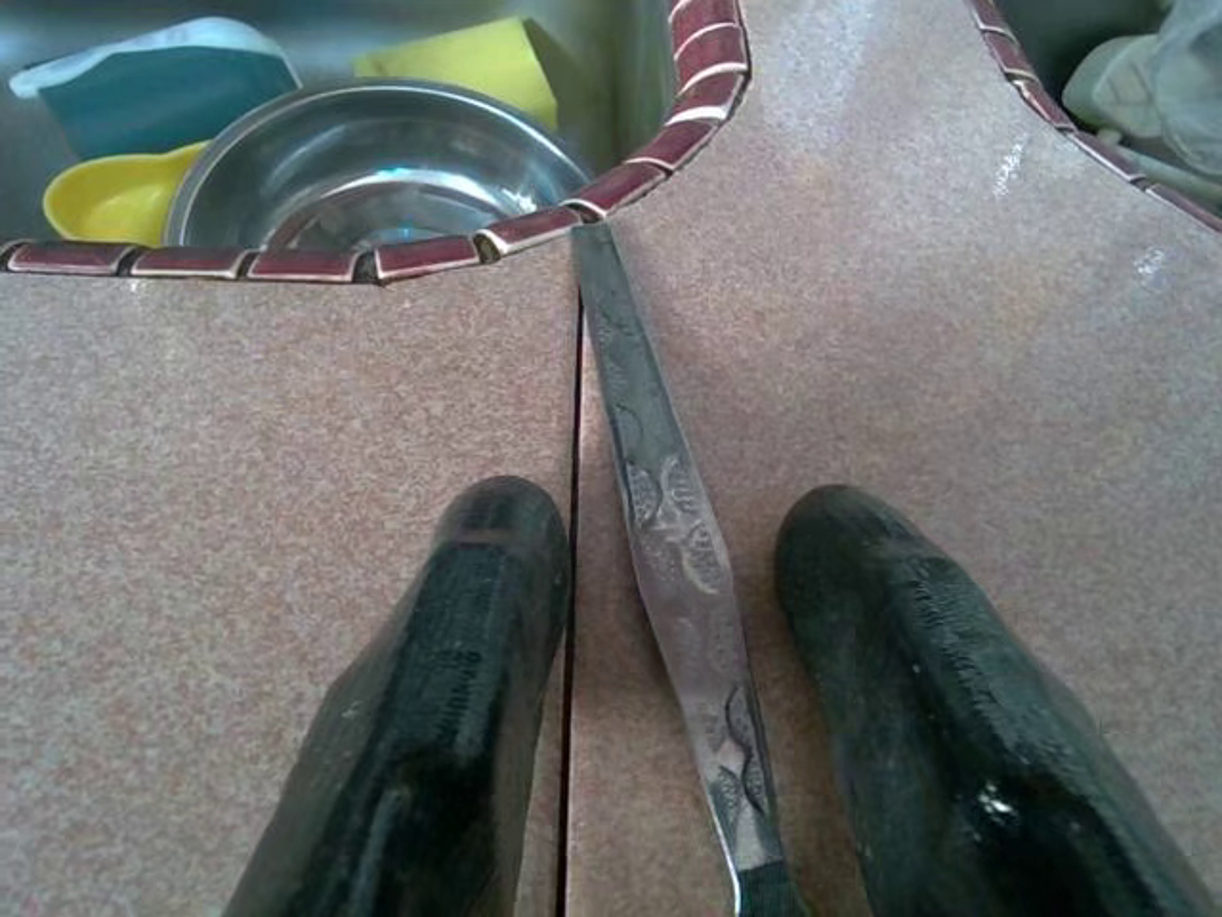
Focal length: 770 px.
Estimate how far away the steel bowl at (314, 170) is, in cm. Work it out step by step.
True span: about 12.2 cm
Opposite edges: (179, 188), (554, 140)
Span in pixels = sqrt((554 - 179)^2 + (188 - 140)^2) = 378 px
Distance from the camera = focal length * true span / span in pixels = 770 * 12.2 / 378 = 24.9 cm
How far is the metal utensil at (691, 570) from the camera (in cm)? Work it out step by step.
True span: about 1.3 cm
Opposite edges: (638, 582), (729, 562)
Span in pixels = sqrt((729 - 638)^2 + (582 - 562)^2) = 93 px
Distance from the camera = focal length * true span / span in pixels = 770 * 1.3 / 93 = 10.8 cm
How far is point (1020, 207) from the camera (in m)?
0.149
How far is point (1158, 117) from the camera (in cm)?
33.2
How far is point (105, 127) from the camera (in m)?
0.295
